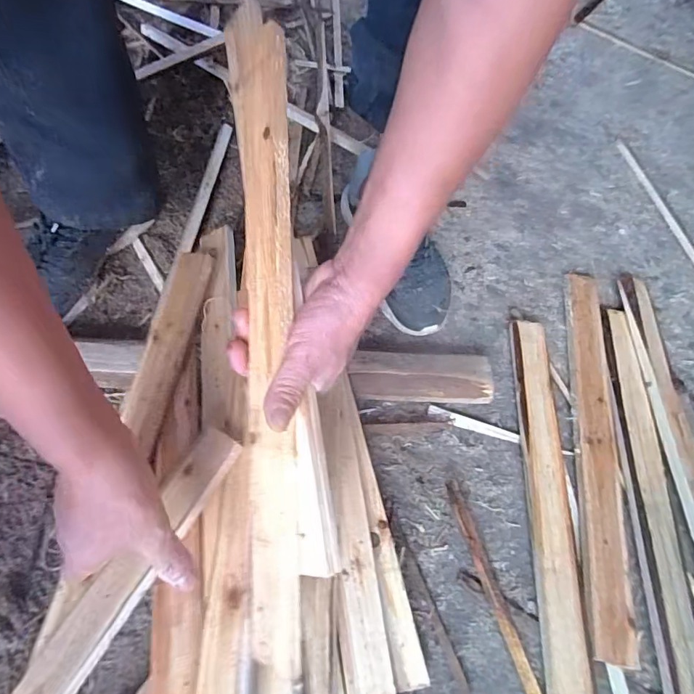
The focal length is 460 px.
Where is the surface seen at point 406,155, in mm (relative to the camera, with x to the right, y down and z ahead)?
(36, -121, 295)

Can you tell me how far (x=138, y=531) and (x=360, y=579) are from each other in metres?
0.22

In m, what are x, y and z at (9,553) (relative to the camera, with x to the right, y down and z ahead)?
(-0.331, 0.203, 0.430)

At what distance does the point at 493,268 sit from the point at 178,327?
1.506ft

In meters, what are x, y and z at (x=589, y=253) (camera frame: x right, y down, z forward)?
(0.375, -0.144, 0.732)

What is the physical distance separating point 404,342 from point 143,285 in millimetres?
364

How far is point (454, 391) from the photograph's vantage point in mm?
558

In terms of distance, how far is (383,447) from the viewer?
0.53 metres

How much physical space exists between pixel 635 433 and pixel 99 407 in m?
0.58

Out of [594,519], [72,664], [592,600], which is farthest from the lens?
[594,519]

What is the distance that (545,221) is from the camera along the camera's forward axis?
29.21 inches

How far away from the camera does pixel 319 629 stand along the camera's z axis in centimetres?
38.6

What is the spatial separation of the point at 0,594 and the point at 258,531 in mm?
277

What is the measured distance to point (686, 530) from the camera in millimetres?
508

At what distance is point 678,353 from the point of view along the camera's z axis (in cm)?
65.5

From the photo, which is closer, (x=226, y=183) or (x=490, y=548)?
(x=490, y=548)

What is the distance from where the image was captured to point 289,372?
32.7 centimetres

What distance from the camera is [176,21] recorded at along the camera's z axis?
0.86 m

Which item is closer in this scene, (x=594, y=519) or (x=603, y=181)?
(x=594, y=519)

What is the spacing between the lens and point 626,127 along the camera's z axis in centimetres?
88.3

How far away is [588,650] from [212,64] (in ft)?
3.20

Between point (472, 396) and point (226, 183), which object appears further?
point (226, 183)

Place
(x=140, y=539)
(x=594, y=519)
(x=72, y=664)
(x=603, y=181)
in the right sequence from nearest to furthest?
(x=140, y=539) < (x=72, y=664) < (x=594, y=519) < (x=603, y=181)
